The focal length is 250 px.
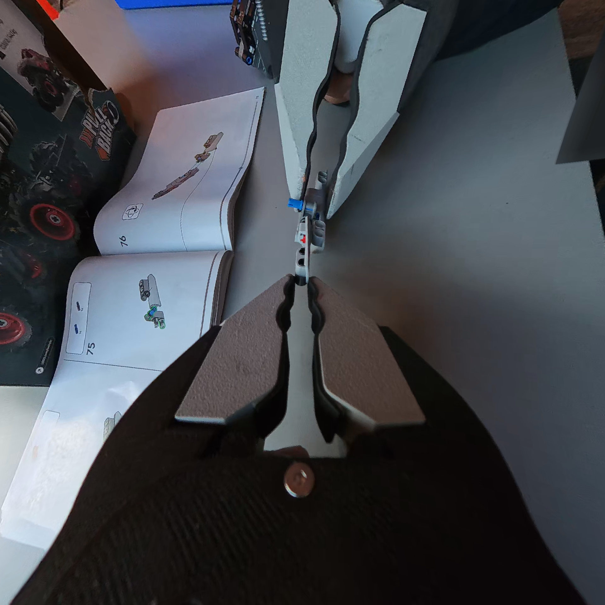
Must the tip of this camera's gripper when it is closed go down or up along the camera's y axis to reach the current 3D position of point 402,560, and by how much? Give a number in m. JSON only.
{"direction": "down", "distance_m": 0.056}

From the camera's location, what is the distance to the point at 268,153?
0.743 feet

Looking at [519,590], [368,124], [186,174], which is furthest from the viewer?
[186,174]

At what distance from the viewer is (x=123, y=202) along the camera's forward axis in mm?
221

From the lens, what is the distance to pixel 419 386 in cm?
7.3

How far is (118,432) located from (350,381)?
2.39 inches

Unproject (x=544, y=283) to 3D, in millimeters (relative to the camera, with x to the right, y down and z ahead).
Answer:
(135, -11, 142)

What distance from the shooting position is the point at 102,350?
185 millimetres

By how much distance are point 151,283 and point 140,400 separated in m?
0.140

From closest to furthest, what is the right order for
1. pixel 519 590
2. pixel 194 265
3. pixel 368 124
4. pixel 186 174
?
pixel 519 590
pixel 368 124
pixel 194 265
pixel 186 174

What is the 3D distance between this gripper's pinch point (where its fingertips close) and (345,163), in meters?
0.068

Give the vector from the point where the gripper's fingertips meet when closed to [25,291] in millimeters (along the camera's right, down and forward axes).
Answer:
(-193, 8, 25)

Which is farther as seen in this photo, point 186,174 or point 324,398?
point 186,174

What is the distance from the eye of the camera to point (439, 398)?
2.73 inches

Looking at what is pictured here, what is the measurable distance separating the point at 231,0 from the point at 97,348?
452 millimetres

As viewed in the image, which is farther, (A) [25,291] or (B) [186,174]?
(B) [186,174]

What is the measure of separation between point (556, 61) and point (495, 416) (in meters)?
0.264

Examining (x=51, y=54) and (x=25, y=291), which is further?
(x=51, y=54)

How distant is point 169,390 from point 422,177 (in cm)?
20.3

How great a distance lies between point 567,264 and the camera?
14.3 centimetres

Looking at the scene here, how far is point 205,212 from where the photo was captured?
0.634 feet

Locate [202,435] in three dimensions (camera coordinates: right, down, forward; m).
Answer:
(-0.024, 0.032, 0.061)

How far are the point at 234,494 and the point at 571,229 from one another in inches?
8.39

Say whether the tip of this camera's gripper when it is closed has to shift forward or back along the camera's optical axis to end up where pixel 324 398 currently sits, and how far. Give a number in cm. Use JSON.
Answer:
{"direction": "back", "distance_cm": 8.1}

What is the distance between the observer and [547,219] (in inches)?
6.04

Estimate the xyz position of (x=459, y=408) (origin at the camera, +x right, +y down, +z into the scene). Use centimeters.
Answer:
(4.2, 2.8, 6.7)

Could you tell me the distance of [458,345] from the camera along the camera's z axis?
0.465 ft
